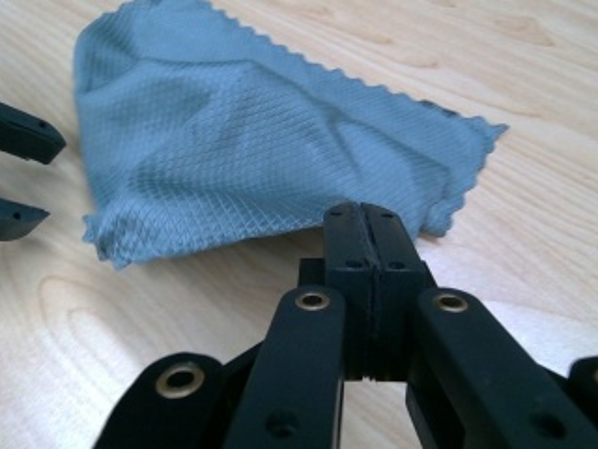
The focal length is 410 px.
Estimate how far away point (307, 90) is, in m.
0.224
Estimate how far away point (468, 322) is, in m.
0.068
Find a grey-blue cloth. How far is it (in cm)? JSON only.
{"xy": [195, 182], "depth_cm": 14.9}
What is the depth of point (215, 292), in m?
0.173
